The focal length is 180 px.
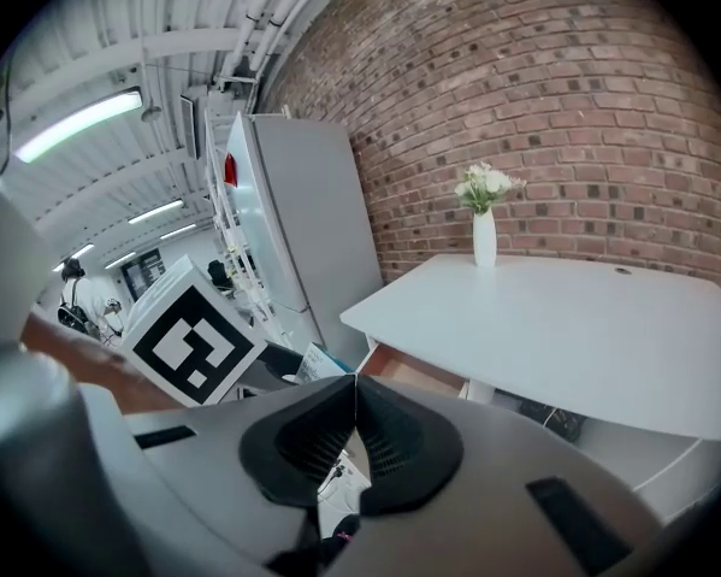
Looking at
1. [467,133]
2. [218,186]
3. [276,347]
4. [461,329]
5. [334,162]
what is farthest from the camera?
[218,186]

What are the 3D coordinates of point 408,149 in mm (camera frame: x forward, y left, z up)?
(707, -222, 634)

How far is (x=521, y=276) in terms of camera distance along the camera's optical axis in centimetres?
43.8

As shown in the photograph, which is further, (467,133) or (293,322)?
(293,322)

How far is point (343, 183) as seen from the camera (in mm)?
839

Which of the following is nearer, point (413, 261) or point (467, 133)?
point (467, 133)

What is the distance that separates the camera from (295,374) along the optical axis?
0.224m

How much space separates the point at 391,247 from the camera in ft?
3.424

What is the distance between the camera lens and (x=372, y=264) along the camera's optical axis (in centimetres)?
104.7

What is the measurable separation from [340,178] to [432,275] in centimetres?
64.0

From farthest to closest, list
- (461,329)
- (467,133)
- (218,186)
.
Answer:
(218,186) → (467,133) → (461,329)

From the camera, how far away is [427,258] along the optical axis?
2.947ft

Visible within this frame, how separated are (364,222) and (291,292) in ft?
1.776

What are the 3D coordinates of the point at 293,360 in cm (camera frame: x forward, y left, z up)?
(22.1, 8.8, -9.5)

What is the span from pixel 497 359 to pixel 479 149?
724mm

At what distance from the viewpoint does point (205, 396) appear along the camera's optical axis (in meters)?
0.080

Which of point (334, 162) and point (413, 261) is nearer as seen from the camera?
point (334, 162)

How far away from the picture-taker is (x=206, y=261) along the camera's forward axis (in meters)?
4.288

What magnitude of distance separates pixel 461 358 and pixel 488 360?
0.042 meters

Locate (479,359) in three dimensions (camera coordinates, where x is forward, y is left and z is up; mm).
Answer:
(247, -187, -111)

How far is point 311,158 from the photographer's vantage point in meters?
0.696

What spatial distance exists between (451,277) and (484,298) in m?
0.167

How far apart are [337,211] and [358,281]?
37.3 centimetres
